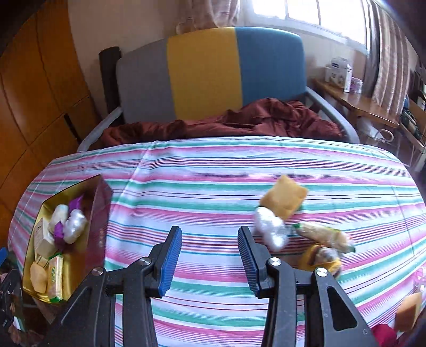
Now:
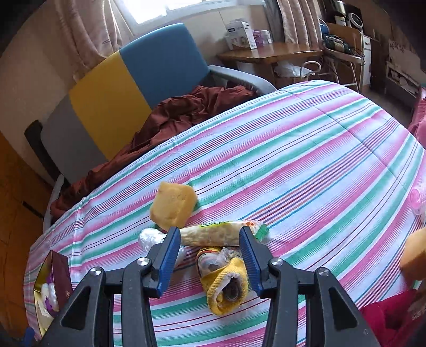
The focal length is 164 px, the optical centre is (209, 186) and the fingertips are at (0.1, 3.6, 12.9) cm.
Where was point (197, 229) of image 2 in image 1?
[319, 227]
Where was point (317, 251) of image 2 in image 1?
[364, 275]
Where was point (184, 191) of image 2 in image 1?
[302, 192]
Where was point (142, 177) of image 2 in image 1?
[246, 156]
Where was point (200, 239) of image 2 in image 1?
[319, 235]
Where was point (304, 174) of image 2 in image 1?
[370, 221]
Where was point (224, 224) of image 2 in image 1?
[337, 231]
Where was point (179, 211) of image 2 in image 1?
[295, 206]
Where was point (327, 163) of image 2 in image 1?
[383, 221]
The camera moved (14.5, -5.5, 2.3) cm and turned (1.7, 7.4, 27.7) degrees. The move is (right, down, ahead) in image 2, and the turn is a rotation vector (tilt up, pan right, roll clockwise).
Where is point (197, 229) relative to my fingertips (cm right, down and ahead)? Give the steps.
Same point in image 1: (319, 227)
Lens distortion: too large to triangulate
Estimated depth ≈ 16.9 cm
Right of the camera ≈ -1.3 cm
Down from the camera ≈ 4.6 cm
Offset = (right, down, depth) − fingertips = (-1.3, 4.6, 16.9) − (0.1, 3.6, 12.9) = (-1.4, 1.0, 4.0) cm
Would the fingertips close on that exact spot? no
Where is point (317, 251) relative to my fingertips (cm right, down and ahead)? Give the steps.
Same point in image 1: (364, 275)
Lens distortion: too large to triangulate
Estimated depth ≈ 15.0 cm
Right of the camera ≈ 12.6 cm
Down from the camera ≈ 7.5 cm
Offset = (right, down, depth) − fingertips = (12.6, 7.5, 15.0) − (0.1, 3.6, 12.9) = (12.5, 3.9, 2.1) cm
Would the fingertips close on that exact spot? no
